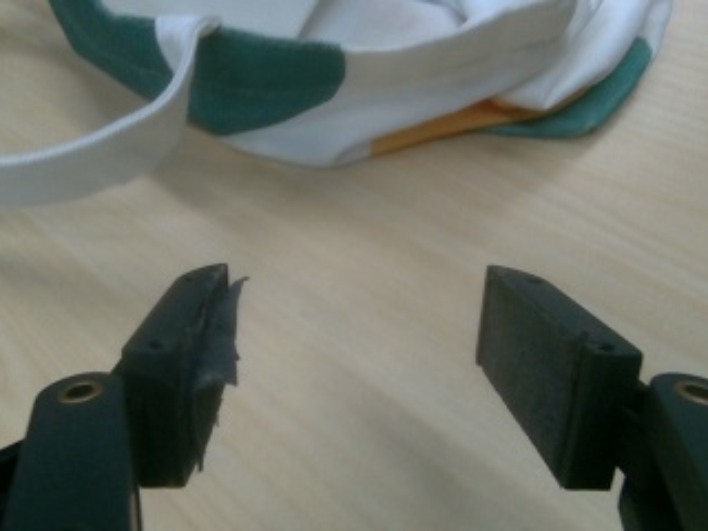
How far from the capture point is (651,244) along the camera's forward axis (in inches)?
7.01

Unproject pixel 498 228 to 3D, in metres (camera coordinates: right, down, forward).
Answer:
(0.053, -0.014, 0.184)

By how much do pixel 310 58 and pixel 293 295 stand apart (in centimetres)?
8.4

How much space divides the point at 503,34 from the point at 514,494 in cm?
15.7

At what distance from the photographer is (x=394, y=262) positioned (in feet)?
0.583

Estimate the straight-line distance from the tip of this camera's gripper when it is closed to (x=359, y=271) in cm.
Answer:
6.4

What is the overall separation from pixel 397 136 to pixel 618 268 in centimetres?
9.6

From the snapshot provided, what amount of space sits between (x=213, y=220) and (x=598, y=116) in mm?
164

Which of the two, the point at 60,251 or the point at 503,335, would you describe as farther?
the point at 60,251

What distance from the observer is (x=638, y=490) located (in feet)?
0.215

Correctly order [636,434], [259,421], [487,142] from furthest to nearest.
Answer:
[487,142], [259,421], [636,434]

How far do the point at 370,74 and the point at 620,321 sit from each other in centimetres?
12.0

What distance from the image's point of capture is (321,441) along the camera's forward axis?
0.473 ft

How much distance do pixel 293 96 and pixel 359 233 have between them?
0.189 ft

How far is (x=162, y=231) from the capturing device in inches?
7.50

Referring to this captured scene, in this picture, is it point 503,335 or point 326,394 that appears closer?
point 503,335

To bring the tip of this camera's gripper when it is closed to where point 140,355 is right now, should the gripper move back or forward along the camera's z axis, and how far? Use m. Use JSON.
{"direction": "back", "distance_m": 0.047}

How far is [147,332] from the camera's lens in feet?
0.231

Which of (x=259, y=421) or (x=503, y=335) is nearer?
(x=503, y=335)

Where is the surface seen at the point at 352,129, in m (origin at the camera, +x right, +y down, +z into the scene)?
(-0.001, -0.055, 0.194)

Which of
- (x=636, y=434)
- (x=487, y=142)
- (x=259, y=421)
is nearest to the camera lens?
(x=636, y=434)

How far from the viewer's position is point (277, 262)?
0.590 ft

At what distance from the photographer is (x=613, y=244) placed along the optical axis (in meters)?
0.179

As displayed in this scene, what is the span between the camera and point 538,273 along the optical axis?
174 millimetres

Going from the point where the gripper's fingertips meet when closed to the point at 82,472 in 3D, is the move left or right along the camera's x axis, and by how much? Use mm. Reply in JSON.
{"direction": "left", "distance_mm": 28}

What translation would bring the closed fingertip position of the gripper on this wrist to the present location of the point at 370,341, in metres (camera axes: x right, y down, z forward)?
(0.007, 0.019, 0.049)

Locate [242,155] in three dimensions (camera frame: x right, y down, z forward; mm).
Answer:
(-50, -49, 211)
